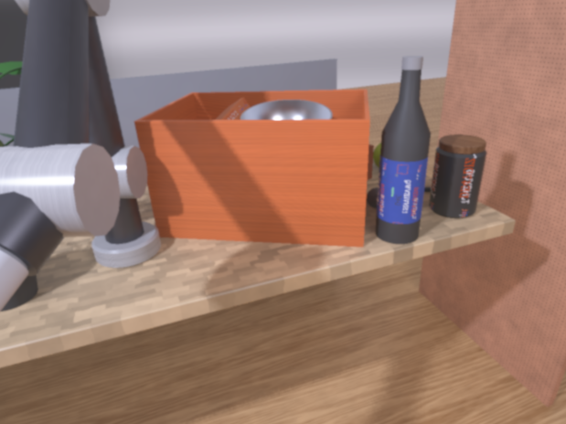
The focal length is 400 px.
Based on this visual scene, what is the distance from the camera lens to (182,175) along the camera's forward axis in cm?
69.5

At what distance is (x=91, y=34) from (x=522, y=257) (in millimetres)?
1120

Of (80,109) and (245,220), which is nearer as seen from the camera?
(80,109)

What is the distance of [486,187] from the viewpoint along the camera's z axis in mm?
1168

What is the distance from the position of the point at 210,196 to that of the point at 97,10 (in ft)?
1.038

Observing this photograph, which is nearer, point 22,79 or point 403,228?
point 22,79

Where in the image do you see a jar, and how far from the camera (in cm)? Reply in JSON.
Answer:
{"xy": [457, 175], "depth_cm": 73.4}

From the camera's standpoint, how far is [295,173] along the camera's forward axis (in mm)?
658

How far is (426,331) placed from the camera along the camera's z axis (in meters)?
1.394

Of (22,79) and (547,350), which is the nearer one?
(22,79)

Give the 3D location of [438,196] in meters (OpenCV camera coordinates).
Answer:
(0.296, -0.029, 0.774)

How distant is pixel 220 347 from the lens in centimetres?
136.5

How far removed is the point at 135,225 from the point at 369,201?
0.446 meters

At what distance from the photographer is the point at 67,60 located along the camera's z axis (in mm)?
424

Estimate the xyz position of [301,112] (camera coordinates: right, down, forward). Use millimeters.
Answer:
(36, -195, 797)

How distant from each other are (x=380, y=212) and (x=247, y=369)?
811mm

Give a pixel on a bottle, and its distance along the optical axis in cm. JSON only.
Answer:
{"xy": [403, 161], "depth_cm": 63.6}

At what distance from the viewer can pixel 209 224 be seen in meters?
0.730

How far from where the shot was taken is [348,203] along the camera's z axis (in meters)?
0.666
